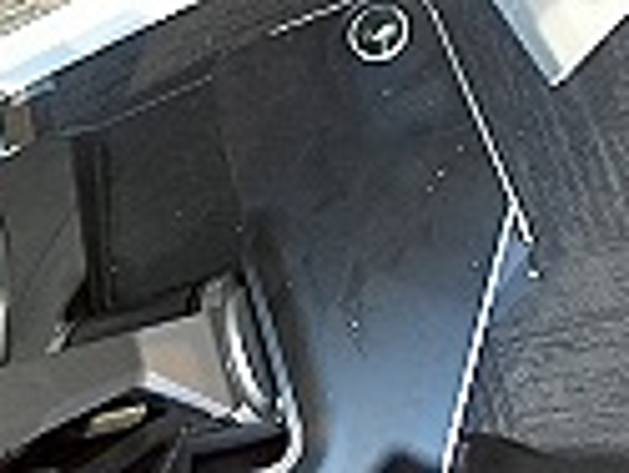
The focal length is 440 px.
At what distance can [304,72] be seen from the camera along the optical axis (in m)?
0.447

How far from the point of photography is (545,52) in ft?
1.877

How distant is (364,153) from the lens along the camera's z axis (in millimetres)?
420

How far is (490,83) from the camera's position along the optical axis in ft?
2.211

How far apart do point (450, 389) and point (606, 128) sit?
0.472 metres

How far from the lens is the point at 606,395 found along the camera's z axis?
2.002 feet

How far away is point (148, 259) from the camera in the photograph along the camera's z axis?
18.57 inches

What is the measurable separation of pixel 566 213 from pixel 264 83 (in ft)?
1.477

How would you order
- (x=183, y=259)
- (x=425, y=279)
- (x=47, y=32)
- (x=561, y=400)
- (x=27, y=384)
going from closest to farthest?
1. (x=27, y=384)
2. (x=425, y=279)
3. (x=183, y=259)
4. (x=561, y=400)
5. (x=47, y=32)

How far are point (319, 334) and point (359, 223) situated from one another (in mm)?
107

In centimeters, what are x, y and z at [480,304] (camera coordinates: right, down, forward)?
(13.5, 5.6, 38.0)

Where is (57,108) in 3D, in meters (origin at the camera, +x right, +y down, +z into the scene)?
(-0.486, -0.244, 0.780)

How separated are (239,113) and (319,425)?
0.313 meters

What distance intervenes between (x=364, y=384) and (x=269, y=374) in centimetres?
8.3

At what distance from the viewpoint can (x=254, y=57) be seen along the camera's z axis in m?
0.463

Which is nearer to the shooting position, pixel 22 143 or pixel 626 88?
pixel 626 88

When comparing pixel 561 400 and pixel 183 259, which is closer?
pixel 183 259

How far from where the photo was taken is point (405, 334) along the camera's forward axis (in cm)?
38.7

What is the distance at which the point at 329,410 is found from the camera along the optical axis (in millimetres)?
384

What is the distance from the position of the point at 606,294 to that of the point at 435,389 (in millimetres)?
375

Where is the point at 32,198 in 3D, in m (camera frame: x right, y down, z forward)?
(-0.337, -0.046, 0.489)

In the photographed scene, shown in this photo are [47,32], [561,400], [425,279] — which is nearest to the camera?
[425,279]

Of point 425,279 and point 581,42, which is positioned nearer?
point 425,279
